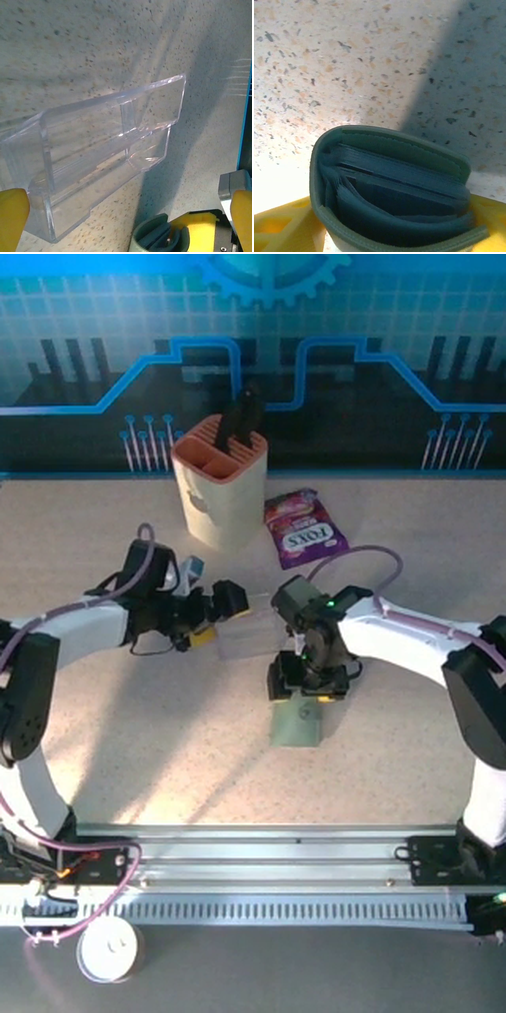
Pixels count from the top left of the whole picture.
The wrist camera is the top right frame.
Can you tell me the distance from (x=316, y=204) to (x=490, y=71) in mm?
84

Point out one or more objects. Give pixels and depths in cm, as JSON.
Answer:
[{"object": "card holder", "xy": [389, 199], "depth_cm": 7.8}]

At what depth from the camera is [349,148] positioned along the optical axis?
0.289ft

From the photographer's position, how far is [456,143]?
0.325 feet

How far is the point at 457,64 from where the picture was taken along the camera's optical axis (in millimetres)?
84

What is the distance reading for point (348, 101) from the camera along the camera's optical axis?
0.349 feet

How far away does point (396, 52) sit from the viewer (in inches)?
3.50

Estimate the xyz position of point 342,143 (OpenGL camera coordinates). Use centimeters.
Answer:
(-1.6, -0.8, -9.0)

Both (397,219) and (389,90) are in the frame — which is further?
(389,90)

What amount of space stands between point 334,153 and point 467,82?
6.4 cm

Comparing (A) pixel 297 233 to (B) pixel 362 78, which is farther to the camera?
(B) pixel 362 78

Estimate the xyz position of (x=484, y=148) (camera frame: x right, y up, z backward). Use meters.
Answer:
(0.050, -0.011, -0.096)

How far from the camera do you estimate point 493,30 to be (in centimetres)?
7.5

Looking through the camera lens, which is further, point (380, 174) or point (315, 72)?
point (315, 72)

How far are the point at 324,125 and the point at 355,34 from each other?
52 mm

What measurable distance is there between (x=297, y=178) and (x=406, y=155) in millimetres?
92

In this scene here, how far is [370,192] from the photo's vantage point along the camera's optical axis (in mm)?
78

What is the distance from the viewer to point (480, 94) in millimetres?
86
